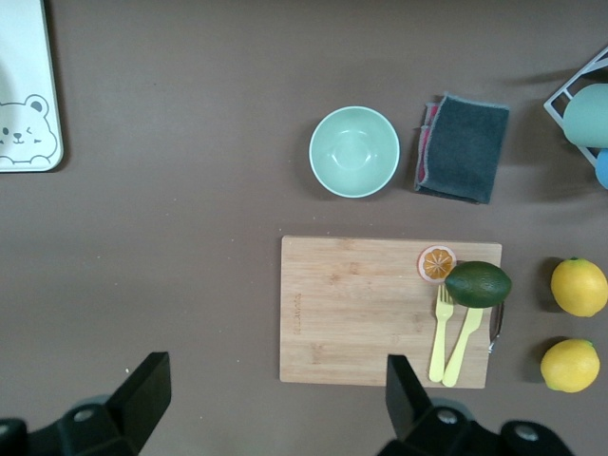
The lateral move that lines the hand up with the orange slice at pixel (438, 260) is 21.1 cm to the right.
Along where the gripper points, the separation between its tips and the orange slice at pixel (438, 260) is 38.0 cm.
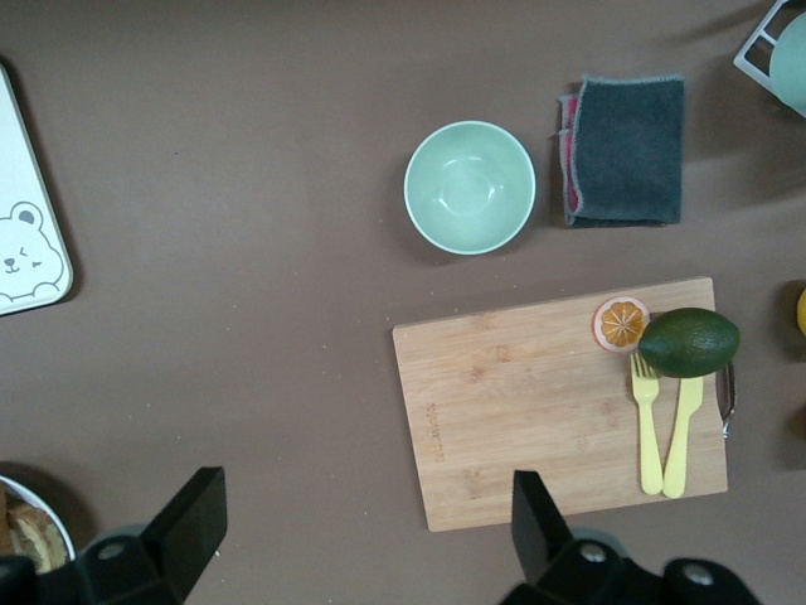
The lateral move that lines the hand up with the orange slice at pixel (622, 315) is 23.4 cm to the right.
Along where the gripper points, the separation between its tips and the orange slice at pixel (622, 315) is 33.1 cm.
